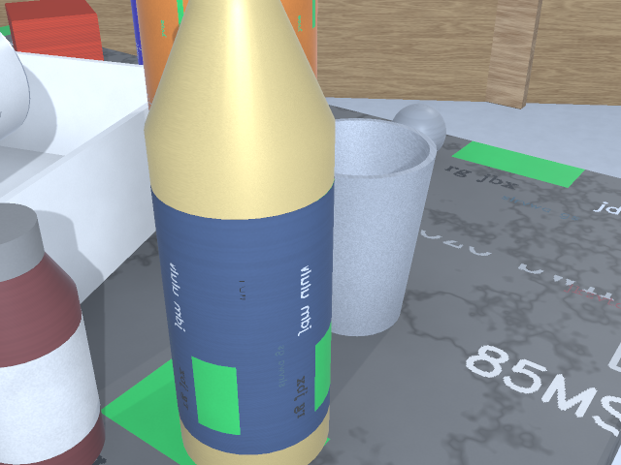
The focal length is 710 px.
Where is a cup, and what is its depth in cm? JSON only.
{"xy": [375, 220], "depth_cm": 29.8}
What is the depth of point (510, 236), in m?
0.42
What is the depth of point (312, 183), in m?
0.21
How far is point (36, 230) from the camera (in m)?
0.23
